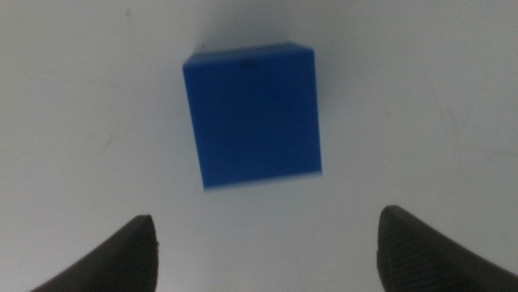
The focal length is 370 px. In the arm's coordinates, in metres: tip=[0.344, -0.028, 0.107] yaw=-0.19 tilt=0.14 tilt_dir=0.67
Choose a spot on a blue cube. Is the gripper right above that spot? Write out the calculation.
Blue cube: at (251, 85)
Spot straight below the gripper: (254, 158)
Offset right in the picture ~ -0.003 m
Offset up in the picture ~ 0.045 m
Picture right, in the arm's axes = (cos(yaw), sin(yaw)) = (cos(-0.19), sin(-0.19)) = (0.982, -0.189)
Picture up, in the arm's axes = (-sin(yaw), cos(yaw)) = (0.189, 0.982)
Move = offset right * picture right + offset up * picture up = -0.003 * (0.982, -0.189) + 0.045 * (0.189, 0.982) = (0.006, 0.045) m
Goal = tip + move = (0.344, -0.028) + (0.006, 0.045) = (0.350, 0.017) m
Length of the move = sqrt(0.006**2 + 0.045**2) = 0.045 m
Lined up (within 0.02 m)? 0.045 >= 0.02, so no
